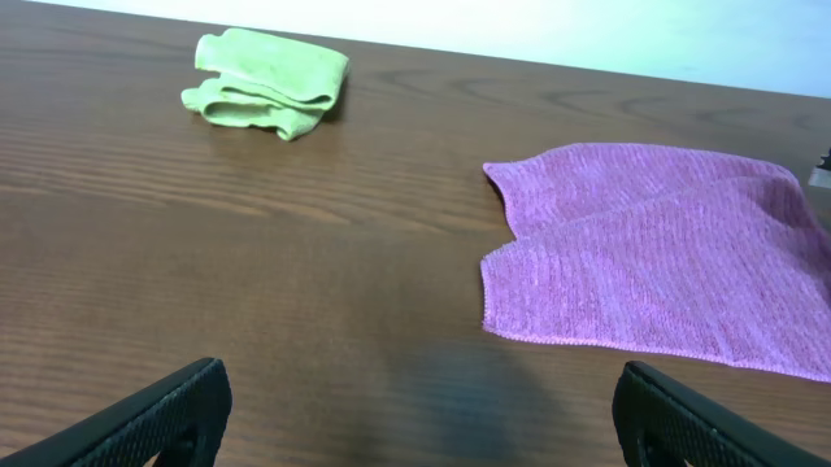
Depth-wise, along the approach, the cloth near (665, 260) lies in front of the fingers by 21 cm.
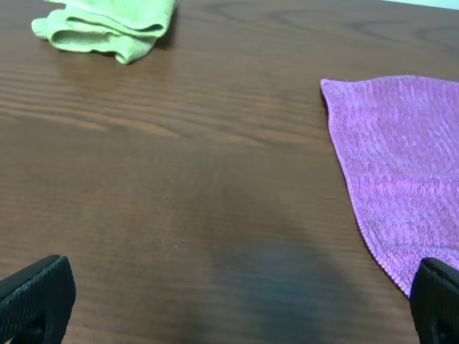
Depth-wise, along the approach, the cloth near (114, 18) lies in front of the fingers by 32 cm.
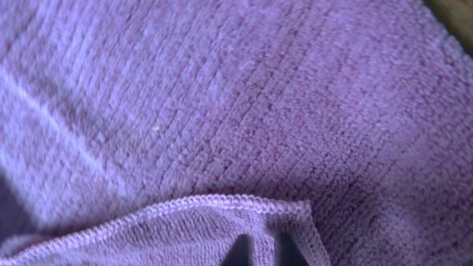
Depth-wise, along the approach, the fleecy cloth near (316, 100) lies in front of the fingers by 4 cm.
